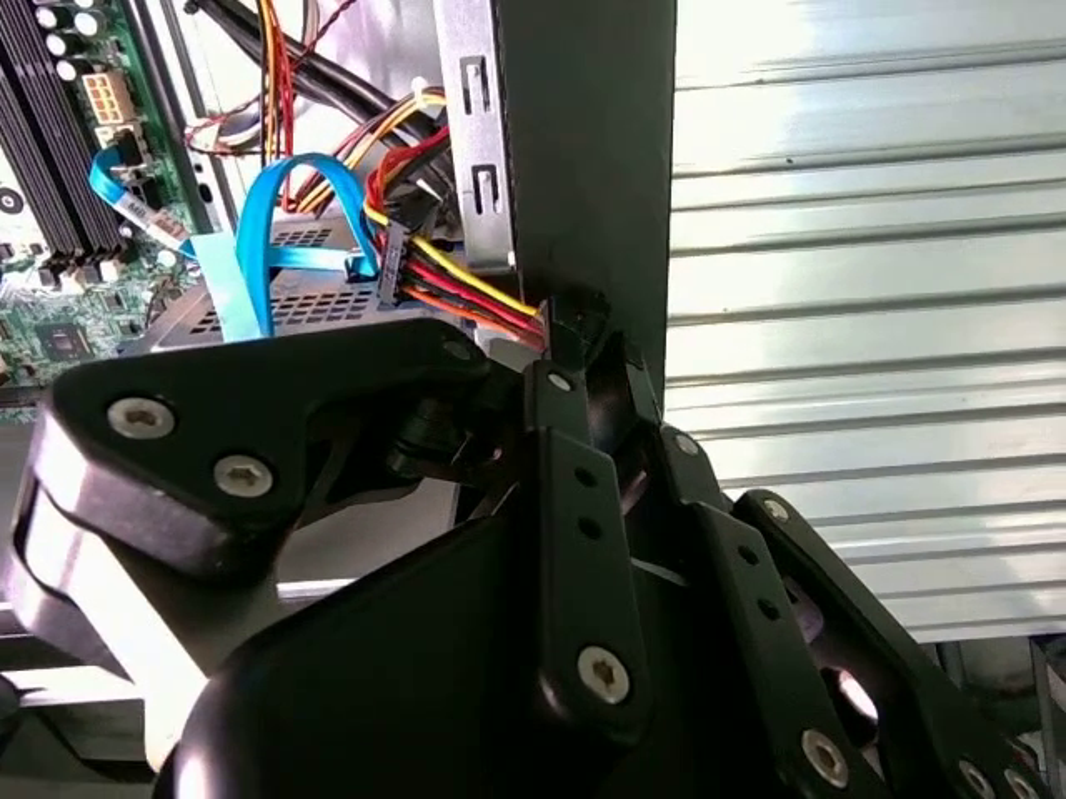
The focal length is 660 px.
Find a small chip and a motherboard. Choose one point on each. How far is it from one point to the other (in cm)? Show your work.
Small chip: at (64, 342), depth ~ 33.7 cm
Motherboard: at (87, 282), depth ~ 31.5 cm
Gap across the image ~ 3.8 cm
Depth gap = 33.7 - 31.5 = 2.2 cm
Total distance = sqrt(gap across the image**2 + depth gap**2) = sqrt(3.8**2 + 2.2**2) = 4.4 cm
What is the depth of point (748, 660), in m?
0.077
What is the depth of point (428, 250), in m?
0.151
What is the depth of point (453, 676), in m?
0.067
